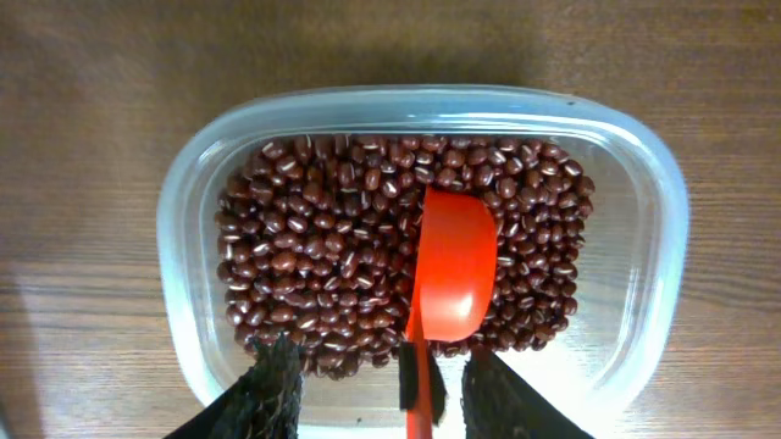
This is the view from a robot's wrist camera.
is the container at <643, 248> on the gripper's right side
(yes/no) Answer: Yes
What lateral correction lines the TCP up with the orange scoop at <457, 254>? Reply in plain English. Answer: Around 0.023 m right.
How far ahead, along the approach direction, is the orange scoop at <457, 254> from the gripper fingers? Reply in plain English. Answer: 0.043 m from the fingertips.
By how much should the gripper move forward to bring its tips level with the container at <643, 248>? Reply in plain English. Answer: Still 0.042 m.
